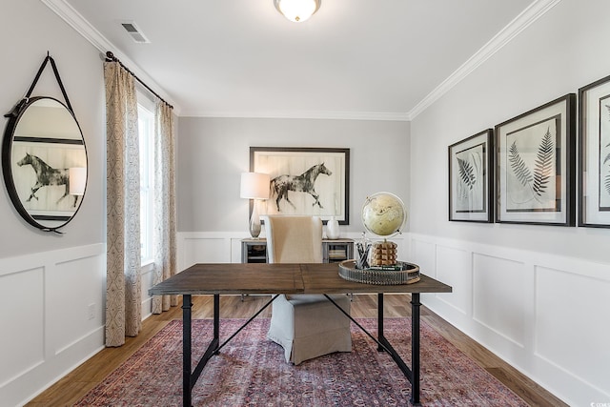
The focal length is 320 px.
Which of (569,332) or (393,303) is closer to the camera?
(569,332)

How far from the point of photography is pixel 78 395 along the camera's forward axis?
1.98 metres

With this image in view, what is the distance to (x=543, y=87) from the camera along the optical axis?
2123 mm

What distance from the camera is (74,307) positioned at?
91.2 inches

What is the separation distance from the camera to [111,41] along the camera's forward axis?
264 cm

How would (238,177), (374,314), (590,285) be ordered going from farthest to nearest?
1. (238,177)
2. (374,314)
3. (590,285)

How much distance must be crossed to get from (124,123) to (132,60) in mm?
623

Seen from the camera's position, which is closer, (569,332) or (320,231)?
(569,332)

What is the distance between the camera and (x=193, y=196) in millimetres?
4465

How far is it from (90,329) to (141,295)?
76cm

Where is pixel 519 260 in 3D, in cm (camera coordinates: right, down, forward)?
(153, 41, 231)

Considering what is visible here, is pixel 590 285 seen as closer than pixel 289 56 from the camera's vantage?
Yes

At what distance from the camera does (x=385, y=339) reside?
2.66 meters

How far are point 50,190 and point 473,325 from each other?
136 inches

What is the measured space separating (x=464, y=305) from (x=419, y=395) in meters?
1.39

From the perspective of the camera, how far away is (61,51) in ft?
7.25

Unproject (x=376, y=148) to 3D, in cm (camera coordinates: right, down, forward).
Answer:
(100, -78, 458)

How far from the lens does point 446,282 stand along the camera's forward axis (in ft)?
11.3

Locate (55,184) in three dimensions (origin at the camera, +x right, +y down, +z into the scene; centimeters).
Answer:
(-164, -13, 214)

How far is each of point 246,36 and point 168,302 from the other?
2899 mm

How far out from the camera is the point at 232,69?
3098 mm

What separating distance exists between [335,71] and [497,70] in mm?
1371

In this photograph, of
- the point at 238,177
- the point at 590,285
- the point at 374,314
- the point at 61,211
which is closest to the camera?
the point at 590,285
